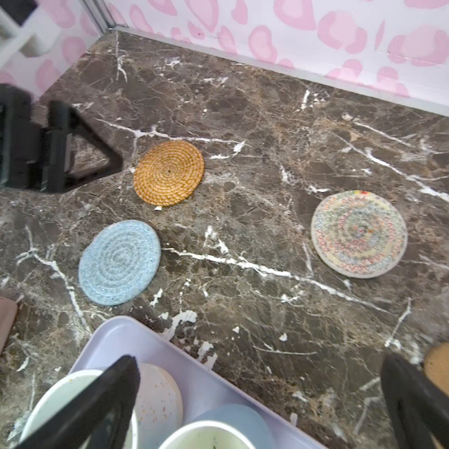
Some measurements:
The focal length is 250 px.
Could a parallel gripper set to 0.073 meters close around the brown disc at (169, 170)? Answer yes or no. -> no
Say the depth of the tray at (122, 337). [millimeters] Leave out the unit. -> 288
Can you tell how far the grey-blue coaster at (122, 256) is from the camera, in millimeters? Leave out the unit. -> 326
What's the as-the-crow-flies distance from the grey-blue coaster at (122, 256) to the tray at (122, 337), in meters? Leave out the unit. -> 0.093
